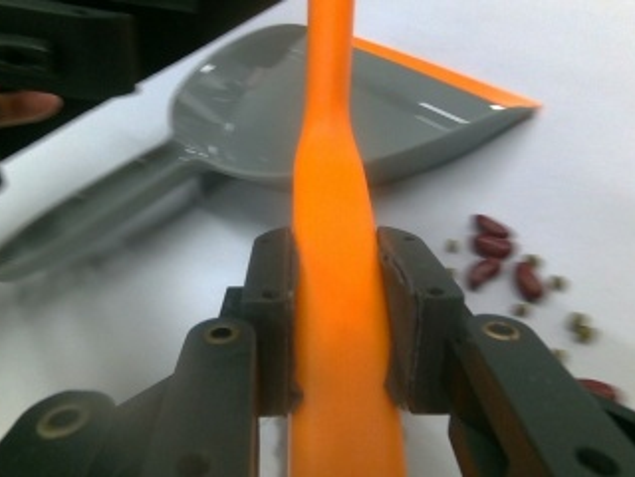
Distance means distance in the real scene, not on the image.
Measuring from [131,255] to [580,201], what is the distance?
20.7 centimetres

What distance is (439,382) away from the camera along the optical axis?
0.08 metres

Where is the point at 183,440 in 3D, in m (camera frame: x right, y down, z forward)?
(-0.015, 0.023, 0.048)

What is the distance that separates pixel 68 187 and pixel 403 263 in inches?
10.53

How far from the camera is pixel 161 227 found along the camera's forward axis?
0.23 metres

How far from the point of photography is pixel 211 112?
0.25m

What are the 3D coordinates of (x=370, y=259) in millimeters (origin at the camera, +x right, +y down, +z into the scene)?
(11, 4, 93)

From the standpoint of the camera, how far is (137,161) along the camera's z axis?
20.6cm

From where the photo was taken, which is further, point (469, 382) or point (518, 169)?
point (518, 169)

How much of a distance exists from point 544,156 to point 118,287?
0.21 meters

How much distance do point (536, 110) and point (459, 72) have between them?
5.5 centimetres

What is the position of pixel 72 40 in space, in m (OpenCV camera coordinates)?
(-0.062, -0.050, 0.105)

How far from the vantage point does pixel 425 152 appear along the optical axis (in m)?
0.19

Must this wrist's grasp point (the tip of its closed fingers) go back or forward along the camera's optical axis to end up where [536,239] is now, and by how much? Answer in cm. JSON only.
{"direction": "forward", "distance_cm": 5.7}

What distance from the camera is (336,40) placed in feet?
0.35

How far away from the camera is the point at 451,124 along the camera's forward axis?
217 millimetres

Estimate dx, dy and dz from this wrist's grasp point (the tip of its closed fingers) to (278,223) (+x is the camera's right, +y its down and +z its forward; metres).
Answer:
(-0.022, -0.014, 0.096)

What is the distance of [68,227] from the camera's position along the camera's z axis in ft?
0.61

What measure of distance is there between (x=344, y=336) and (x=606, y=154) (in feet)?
0.55

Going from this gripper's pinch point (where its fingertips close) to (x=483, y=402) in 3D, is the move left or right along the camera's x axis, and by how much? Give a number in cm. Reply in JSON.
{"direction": "right", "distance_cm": 2.0}

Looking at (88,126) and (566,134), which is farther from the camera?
(88,126)

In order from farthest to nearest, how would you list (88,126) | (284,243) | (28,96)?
(88,126) → (28,96) → (284,243)

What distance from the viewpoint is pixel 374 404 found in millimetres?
76

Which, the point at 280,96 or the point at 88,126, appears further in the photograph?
the point at 88,126

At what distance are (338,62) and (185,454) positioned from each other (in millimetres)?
95

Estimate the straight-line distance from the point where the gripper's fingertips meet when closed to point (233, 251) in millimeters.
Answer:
100

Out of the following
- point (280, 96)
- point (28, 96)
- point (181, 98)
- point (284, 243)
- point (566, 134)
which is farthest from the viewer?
point (280, 96)
